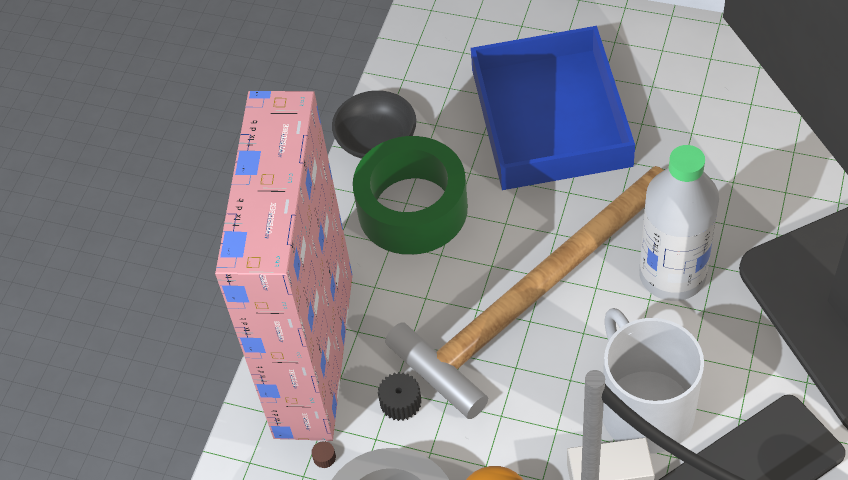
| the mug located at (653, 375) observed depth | 1.3 m |
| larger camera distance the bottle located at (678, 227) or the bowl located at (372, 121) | The bowl |
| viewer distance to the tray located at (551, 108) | 1.5 m |
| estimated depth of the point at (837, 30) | 1.2 m |
